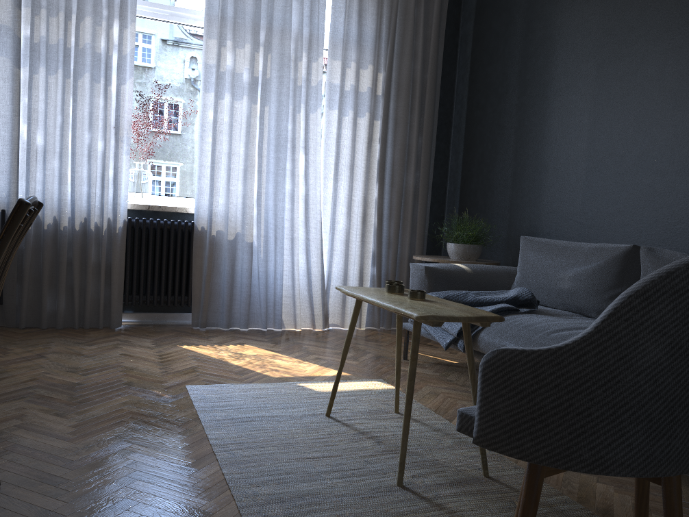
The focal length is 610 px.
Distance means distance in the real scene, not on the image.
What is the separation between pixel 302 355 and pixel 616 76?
239 centimetres

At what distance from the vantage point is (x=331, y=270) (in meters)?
4.51

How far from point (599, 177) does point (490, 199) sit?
1.07 m

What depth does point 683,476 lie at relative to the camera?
2.11 m

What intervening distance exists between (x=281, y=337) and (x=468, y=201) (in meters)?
1.83

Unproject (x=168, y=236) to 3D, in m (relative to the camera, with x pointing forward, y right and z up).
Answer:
(4.26, -1.23, 0.15)

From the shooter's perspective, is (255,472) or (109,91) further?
(109,91)

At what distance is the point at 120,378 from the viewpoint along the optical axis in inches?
113

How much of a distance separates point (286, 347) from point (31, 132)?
205cm

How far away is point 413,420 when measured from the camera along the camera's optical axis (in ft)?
8.27

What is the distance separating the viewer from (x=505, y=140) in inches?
172

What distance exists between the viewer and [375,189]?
460cm

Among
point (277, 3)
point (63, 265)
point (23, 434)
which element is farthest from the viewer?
point (277, 3)

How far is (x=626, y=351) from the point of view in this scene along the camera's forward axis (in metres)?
1.13

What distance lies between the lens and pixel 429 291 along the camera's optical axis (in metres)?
3.53

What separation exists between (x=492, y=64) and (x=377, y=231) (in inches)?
59.4

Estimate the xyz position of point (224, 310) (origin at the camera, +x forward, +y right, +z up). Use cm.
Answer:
(425, -84, -37)

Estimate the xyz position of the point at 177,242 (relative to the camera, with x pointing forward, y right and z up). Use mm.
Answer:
(4167, -1149, 112)

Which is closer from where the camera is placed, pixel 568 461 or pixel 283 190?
pixel 568 461

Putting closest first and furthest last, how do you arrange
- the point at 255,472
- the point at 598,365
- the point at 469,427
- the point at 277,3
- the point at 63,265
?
the point at 598,365
the point at 469,427
the point at 255,472
the point at 63,265
the point at 277,3

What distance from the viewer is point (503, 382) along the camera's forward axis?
1222 mm

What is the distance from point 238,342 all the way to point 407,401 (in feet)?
6.98

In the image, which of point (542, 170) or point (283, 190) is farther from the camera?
point (283, 190)
